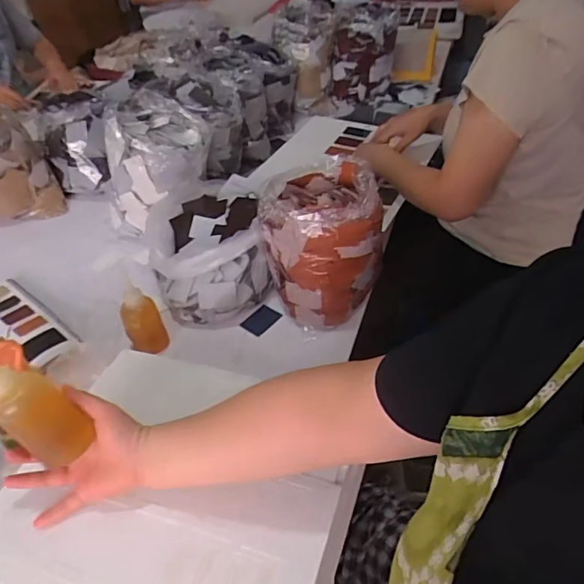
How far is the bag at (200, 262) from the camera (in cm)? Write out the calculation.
Edges: (210, 180), (210, 327)
Real size ≈ 27.8 cm
Apparent size = 327 - 180 = 147 px
Focal length ≈ 500 px
Distance from the camera = focal length × real size / apparent size = 500 × 27.8 / 147 = 94.6 cm
